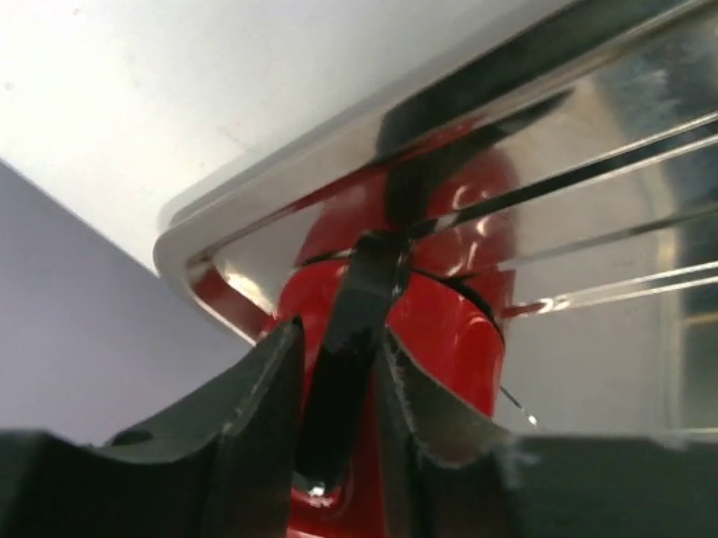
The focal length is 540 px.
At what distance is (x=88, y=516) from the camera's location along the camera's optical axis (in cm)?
4.1

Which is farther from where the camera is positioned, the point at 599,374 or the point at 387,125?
the point at 599,374

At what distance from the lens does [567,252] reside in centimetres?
14.7

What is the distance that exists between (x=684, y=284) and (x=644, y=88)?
0.203 ft

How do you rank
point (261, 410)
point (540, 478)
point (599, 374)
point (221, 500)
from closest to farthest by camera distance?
1. point (540, 478)
2. point (221, 500)
3. point (261, 410)
4. point (599, 374)

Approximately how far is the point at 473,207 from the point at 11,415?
205 millimetres

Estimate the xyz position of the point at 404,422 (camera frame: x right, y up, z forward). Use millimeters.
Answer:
(7, -23, 82)

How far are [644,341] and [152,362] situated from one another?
21.6cm

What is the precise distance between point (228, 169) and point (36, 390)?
14.4 centimetres

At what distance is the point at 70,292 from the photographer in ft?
0.80

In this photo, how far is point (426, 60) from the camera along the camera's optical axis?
0.378 ft

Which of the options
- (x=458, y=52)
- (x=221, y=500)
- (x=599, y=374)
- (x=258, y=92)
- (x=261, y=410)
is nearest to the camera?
(x=221, y=500)

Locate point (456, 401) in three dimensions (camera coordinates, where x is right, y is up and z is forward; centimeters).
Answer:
(1.6, -2.2, 9.1)

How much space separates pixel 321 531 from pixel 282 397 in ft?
0.13

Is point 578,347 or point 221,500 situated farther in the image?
point 578,347

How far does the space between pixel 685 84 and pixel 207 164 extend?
0.12 meters

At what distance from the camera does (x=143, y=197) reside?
0.19m

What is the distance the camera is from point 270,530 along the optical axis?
9.8 centimetres

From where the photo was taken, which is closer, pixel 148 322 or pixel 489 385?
pixel 489 385

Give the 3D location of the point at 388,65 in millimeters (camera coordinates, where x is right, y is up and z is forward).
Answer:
(6, 45, 119)

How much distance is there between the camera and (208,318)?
0.22 metres

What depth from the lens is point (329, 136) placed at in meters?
0.13

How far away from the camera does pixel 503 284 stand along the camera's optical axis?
16.5 cm
